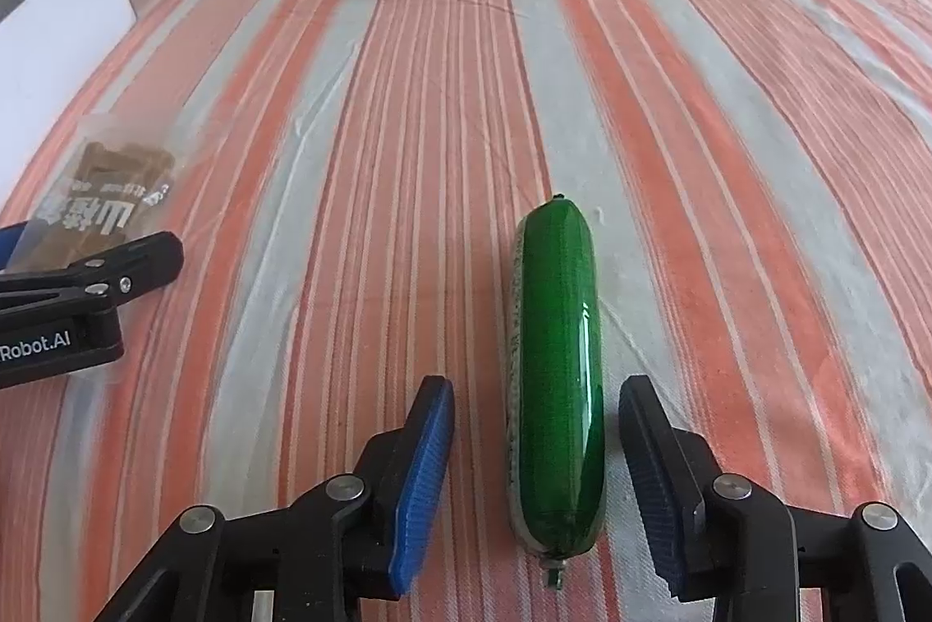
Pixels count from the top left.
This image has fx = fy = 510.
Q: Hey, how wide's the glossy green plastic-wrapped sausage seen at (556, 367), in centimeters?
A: The width of the glossy green plastic-wrapped sausage seen at (556, 367) is 2.2 centimeters.
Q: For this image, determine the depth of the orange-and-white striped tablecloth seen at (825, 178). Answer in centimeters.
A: The distance from the camera to the orange-and-white striped tablecloth seen at (825, 178) is 17.5 centimeters.
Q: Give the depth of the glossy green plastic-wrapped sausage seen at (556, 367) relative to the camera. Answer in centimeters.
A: From where the picture was taken, the glossy green plastic-wrapped sausage seen at (556, 367) is about 11.2 centimeters away.
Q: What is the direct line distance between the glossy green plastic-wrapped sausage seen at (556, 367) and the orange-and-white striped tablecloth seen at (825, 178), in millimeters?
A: The glossy green plastic-wrapped sausage seen at (556, 367) and the orange-and-white striped tablecloth seen at (825, 178) sit about 139 millimeters from each other.
